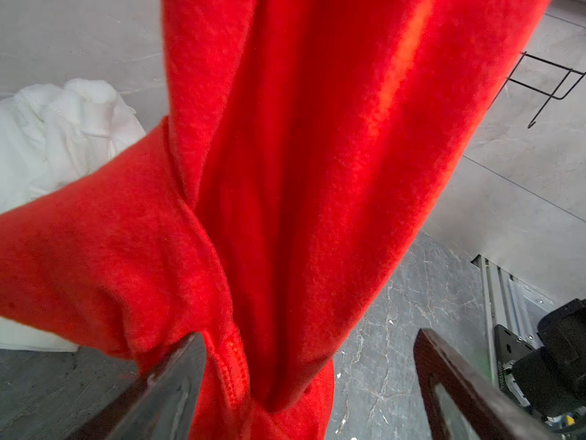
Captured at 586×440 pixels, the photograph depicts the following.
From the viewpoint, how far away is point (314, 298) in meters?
0.091

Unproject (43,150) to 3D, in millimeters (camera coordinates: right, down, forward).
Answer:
(-225, -60, 239)

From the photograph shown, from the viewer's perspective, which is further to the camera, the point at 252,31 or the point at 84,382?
the point at 84,382

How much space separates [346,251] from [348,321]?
2.8 cm

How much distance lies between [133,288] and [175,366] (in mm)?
35

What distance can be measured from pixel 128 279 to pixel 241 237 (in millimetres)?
43

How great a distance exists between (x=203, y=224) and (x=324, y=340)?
0.210 feet

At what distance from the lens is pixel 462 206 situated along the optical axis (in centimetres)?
56.5

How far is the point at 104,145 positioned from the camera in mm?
247

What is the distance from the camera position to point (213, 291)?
0.322 feet

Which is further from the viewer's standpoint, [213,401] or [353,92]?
[213,401]

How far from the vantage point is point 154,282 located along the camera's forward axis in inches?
3.91

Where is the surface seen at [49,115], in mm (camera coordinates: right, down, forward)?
(-219, -89, 236)

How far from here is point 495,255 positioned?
0.566 m

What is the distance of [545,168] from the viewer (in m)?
0.452

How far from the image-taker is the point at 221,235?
0.103 metres

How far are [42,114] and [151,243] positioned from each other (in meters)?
0.248

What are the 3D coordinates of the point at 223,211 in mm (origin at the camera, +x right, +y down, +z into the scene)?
(-27, -3, 100)

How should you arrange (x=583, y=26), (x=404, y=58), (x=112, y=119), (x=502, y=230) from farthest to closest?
(x=502, y=230), (x=583, y=26), (x=112, y=119), (x=404, y=58)

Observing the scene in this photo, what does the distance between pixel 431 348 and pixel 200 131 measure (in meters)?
0.097

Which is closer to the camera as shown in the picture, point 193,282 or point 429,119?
point 429,119

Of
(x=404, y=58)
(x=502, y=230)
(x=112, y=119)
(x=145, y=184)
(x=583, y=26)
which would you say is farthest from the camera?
(x=502, y=230)

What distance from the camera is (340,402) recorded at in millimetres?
269
